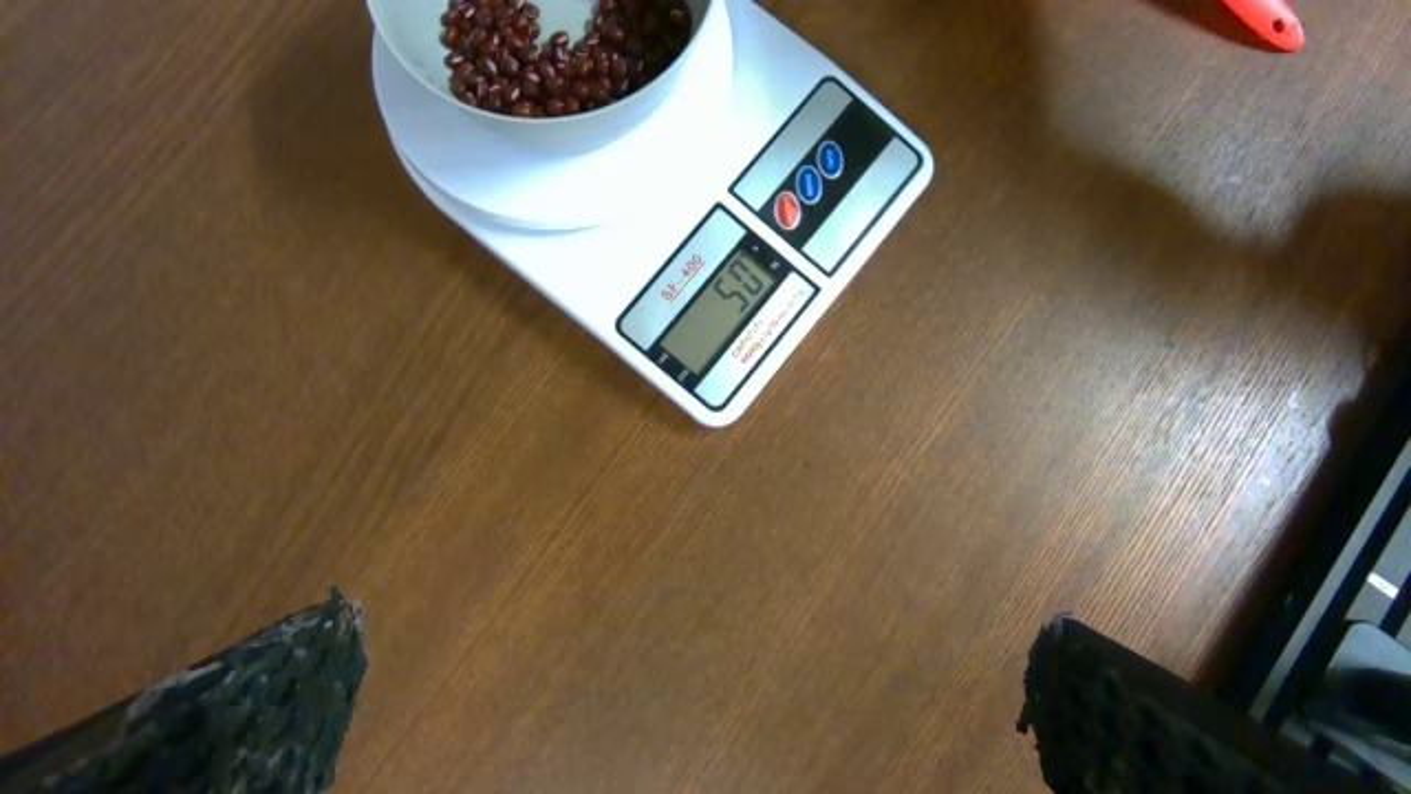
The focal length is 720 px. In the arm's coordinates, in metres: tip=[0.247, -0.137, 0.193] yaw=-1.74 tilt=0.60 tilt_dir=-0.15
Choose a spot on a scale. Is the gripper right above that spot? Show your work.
Scale: pixel (693, 234)
Where the gripper would land: (708, 551)
Offset right in the picture ≈ -0.007 m
Offset up in the picture ≈ 0.128 m
Picture right, in the arm's axes = (cos(yaw), sin(yaw)) = (cos(-1.74), sin(-1.74)) = (-0.168, -0.986)
Picture up, in the arm's axes = (-sin(yaw), cos(yaw)) = (0.986, -0.168)
Move = offset right × picture right + offset up × picture up = -0.007 × (-0.168, -0.986) + 0.128 × (0.986, -0.168) = (0.127, -0.015) m
New position = tip + move = (0.247, -0.137) + (0.127, -0.015) = (0.374, -0.152) m
Distance to move = √(0.127² + (-0.015)²) = 0.128 m
Lined up (within 0.02 m)? 0.128 ≥ 0.02, so no
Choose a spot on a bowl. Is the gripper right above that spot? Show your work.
Bowl: pixel (413, 54)
Where the gripper would land: (708, 551)
Offset right in the picture ≈ -0.103 m
Offset up in the picture ≈ 0.173 m
Picture right, in the arm's axes = (cos(yaw), sin(yaw)) = (cos(-1.74), sin(-1.74)) = (-0.168, -0.986)
Picture up, in the arm's axes = (-sin(yaw), cos(yaw)) = (0.986, -0.168)
Move = offset right × picture right + offset up × picture up = -0.103 × (-0.168, -0.986) + 0.173 × (0.986, -0.168) = (0.188, 0.072) m
New position = tip + move = (0.247, -0.137) + (0.188, 0.072) = (0.435, -0.065) m
Distance to move = √(0.188² + 0.072²) = 0.201 m
Lined up (within 0.02 m)? 0.201 ≥ 0.02, so no
